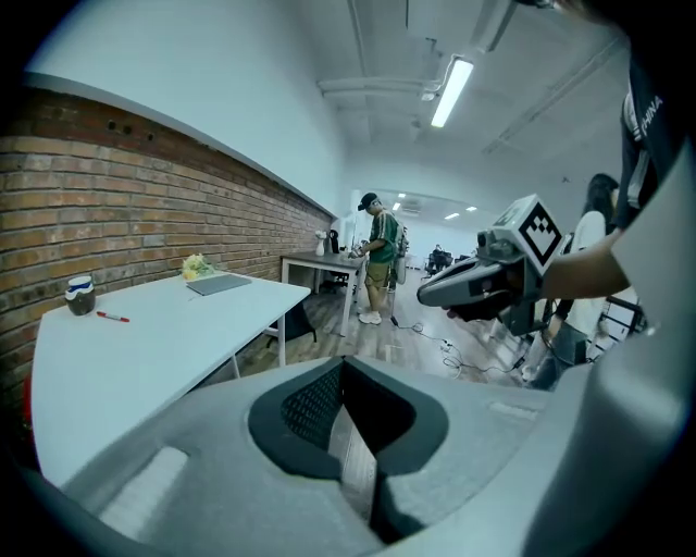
the point at x=450, y=138 range from camera: 2.37 metres
farther one between the point at x=319, y=334 and the point at x=439, y=313: the point at x=439, y=313
the point at x=322, y=225 camera range: 2.74 metres
depth of the point at x=439, y=164: 2.63 metres
